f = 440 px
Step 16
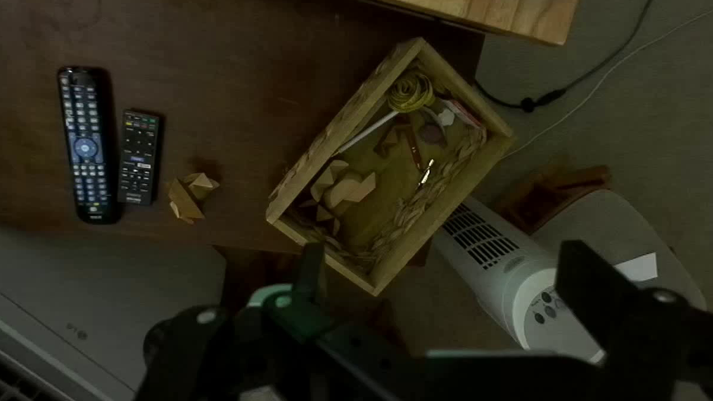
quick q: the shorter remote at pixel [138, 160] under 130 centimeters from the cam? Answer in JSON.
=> {"answer": true}
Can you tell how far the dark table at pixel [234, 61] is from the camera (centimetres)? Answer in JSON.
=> {"answer_cm": 58.7}
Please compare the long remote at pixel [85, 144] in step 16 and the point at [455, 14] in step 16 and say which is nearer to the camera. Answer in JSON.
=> {"answer": "point at [455, 14] in step 16"}
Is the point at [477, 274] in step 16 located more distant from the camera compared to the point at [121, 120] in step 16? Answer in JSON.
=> {"answer": true}
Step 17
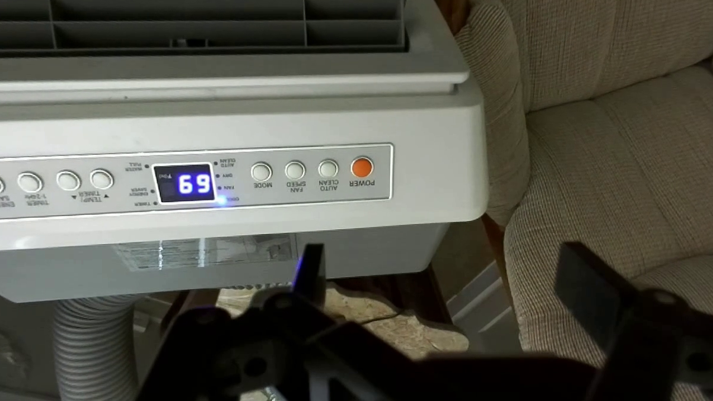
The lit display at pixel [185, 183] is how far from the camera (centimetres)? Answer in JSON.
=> {"answer_cm": 32.8}
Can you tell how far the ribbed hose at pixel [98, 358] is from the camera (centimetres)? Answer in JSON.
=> {"answer_cm": 77.0}
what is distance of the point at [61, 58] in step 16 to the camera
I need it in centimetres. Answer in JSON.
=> {"answer_cm": 55.8}
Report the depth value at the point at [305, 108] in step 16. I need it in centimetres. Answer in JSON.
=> {"answer_cm": 62.2}
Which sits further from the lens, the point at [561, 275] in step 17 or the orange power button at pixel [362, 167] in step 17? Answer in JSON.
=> {"answer": "orange power button at pixel [362, 167] in step 17"}
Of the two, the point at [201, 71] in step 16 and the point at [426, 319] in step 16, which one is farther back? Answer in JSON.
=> {"answer": "point at [426, 319] in step 16"}
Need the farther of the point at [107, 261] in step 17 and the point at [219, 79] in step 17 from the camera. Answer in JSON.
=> {"answer": "point at [107, 261] in step 17"}
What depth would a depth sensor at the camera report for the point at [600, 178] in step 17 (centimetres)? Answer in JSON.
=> {"answer_cm": 69.8}
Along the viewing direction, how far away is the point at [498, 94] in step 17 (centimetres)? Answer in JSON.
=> {"answer_cm": 55.8}
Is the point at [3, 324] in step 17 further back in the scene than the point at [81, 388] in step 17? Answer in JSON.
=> {"answer": true}
